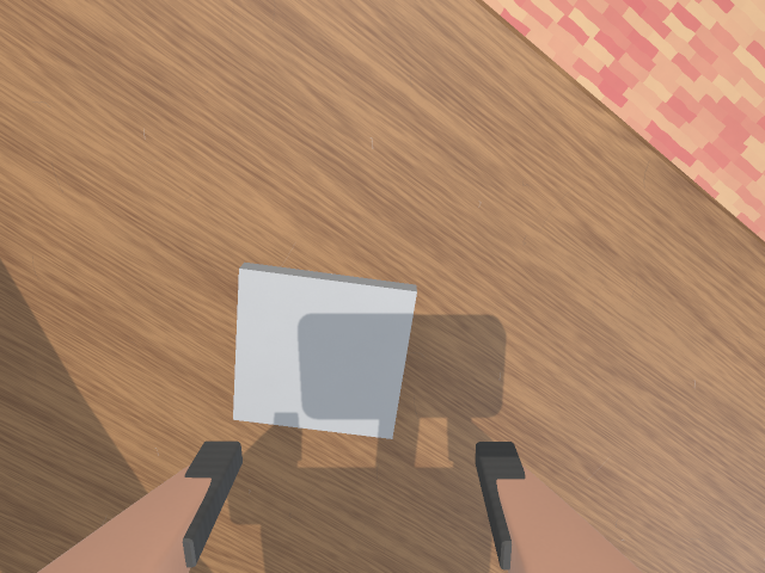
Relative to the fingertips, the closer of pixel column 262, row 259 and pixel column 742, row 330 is pixel column 262, row 259.
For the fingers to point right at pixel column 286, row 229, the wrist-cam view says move up.
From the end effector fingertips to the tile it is 4 in.
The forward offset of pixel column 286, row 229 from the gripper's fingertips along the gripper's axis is 4 in.
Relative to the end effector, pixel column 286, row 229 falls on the left.
